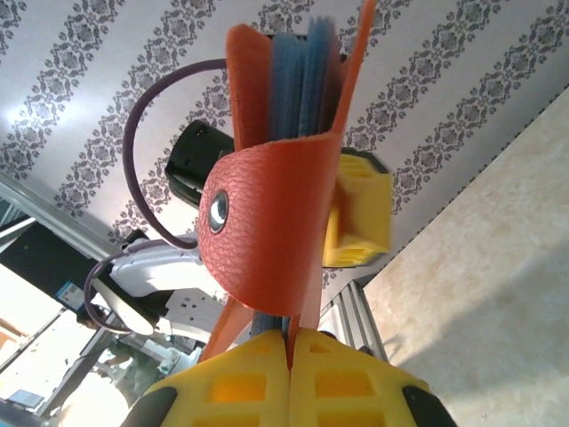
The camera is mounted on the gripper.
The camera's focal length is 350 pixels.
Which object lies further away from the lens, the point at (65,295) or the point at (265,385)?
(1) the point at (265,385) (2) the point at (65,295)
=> 2
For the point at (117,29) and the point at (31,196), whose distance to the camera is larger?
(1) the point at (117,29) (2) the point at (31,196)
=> 2
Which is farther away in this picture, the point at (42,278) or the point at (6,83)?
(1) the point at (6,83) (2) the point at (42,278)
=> 2
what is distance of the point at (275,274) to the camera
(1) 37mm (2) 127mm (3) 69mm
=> 3
